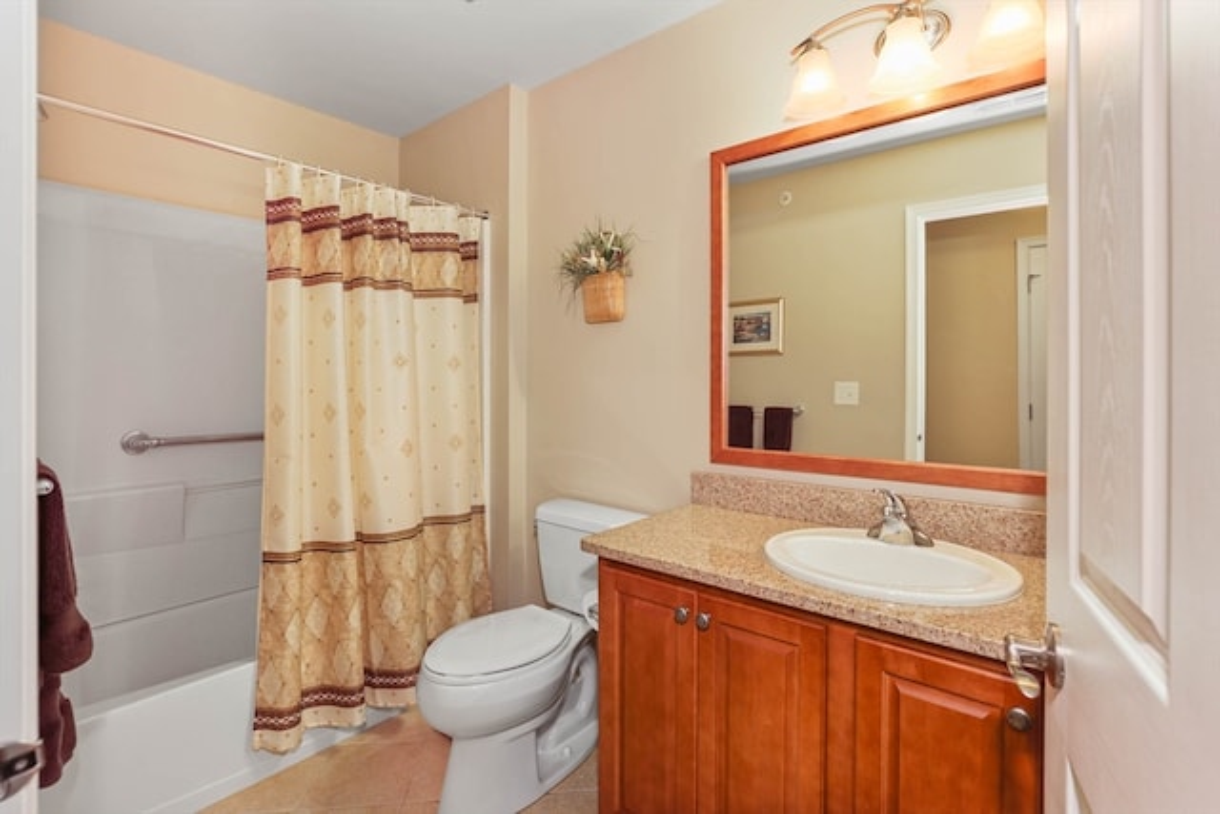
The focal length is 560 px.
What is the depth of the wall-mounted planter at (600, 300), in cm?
195.5
